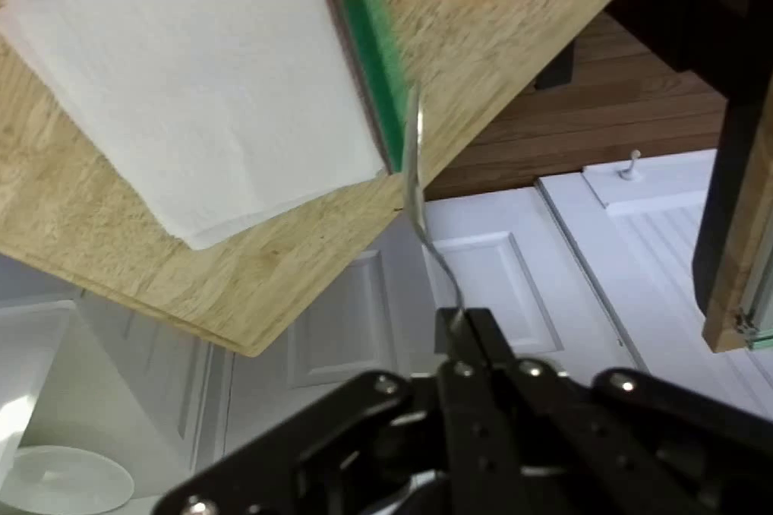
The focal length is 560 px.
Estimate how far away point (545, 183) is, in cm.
144.5
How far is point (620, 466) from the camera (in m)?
0.088
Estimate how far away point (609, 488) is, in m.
0.083
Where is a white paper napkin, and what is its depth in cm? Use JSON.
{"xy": [200, 86], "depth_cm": 30.1}
